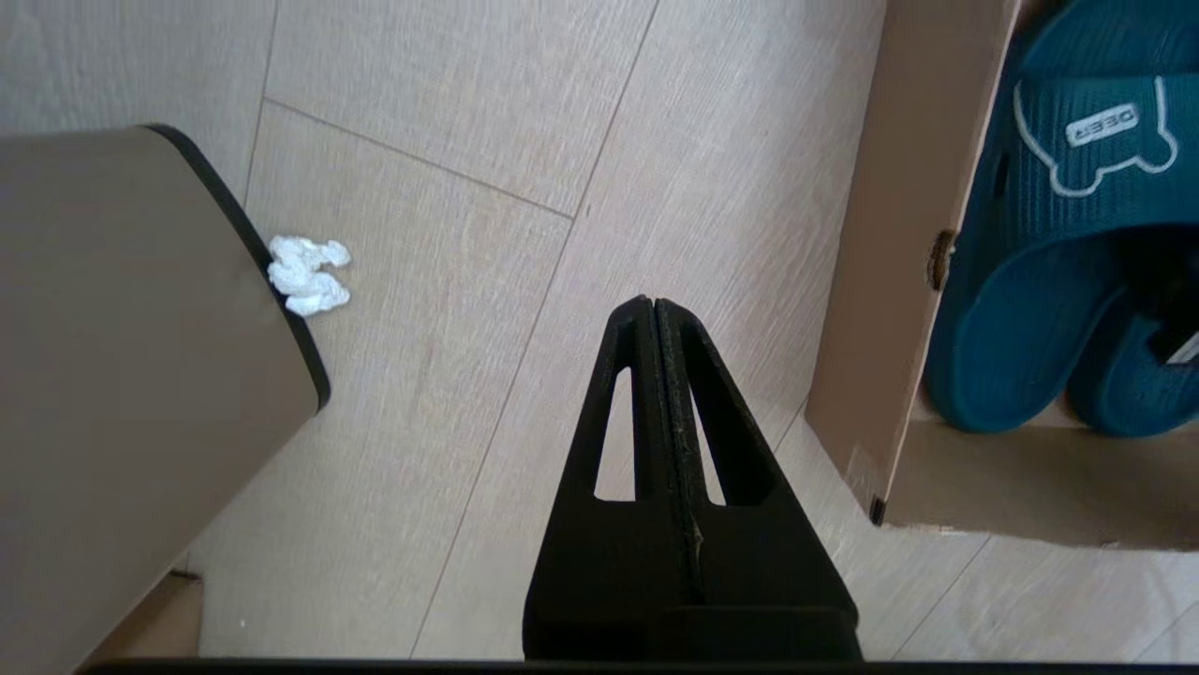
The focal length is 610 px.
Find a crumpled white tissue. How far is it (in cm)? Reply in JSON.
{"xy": [308, 275], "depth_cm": 39.6}
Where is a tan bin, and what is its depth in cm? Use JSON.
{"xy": [141, 375], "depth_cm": 29.2}
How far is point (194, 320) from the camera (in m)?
0.332
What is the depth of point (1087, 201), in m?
0.313
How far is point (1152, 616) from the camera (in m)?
0.520
